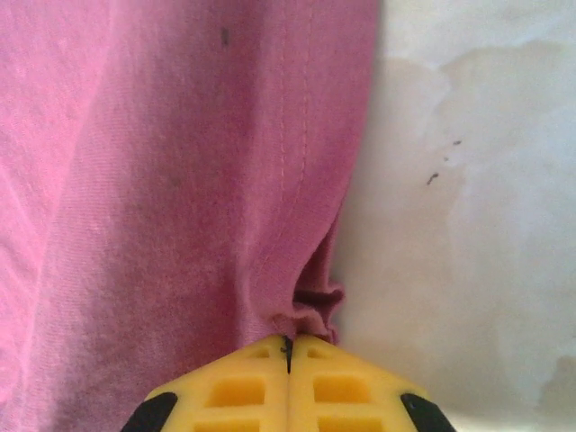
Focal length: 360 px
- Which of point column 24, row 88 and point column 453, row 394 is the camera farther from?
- point column 24, row 88
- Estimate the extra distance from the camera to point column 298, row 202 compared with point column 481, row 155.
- 0.9 in
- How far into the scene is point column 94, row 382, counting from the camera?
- 4.8 in
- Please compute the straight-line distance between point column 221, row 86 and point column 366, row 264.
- 2.3 in
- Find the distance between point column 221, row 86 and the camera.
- 3.6 in
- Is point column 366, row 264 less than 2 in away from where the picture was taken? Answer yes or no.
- no
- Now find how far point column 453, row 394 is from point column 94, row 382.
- 4.5 in
